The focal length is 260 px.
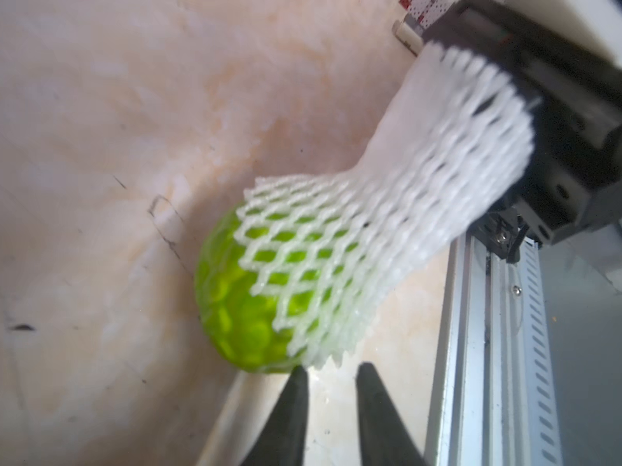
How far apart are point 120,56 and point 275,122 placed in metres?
0.097

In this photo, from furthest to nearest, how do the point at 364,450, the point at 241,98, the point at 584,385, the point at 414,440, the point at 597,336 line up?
1. the point at 597,336
2. the point at 584,385
3. the point at 241,98
4. the point at 414,440
5. the point at 364,450

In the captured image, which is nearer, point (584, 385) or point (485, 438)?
point (485, 438)

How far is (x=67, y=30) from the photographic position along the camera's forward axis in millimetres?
161

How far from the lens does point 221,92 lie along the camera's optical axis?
7.51 inches

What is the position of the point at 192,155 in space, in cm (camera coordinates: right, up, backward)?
(-7.0, 4.4, -16.3)

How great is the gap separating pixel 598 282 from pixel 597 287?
1.4 cm

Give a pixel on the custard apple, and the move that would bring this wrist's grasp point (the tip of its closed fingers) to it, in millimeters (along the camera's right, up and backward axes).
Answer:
(236, 298), offset (-33, 29, 3)

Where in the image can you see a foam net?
(419, 193)

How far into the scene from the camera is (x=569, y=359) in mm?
244

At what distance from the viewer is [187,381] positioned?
122mm

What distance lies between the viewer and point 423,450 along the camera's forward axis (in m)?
0.156

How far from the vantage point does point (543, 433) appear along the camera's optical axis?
194mm

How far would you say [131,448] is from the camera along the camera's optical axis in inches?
4.23

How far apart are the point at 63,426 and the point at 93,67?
0.167 metres

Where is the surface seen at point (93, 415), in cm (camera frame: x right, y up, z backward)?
(-8.2, -6.5, -10.7)

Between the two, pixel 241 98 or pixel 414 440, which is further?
pixel 241 98

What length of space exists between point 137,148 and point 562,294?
1.404 feet

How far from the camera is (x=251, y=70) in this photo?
0.212 meters
